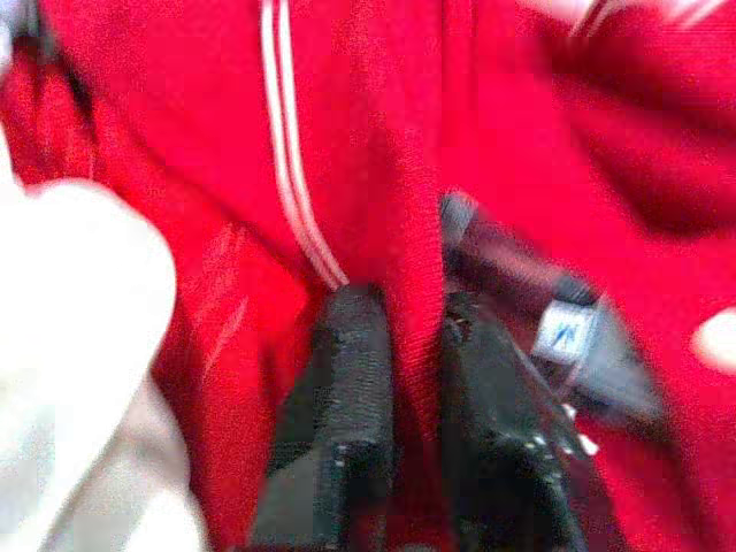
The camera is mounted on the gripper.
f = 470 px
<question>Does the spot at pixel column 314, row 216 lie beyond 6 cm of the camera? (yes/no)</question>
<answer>Yes</answer>
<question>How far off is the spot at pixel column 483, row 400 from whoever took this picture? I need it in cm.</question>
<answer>6.2</answer>
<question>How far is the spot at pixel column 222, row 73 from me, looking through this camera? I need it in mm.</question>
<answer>116</answer>
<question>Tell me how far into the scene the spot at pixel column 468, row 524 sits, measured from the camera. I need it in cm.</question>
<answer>6.3</answer>
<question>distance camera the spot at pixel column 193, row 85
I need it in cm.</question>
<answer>11.9</answer>
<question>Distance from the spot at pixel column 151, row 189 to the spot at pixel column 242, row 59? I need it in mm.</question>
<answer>41</answer>
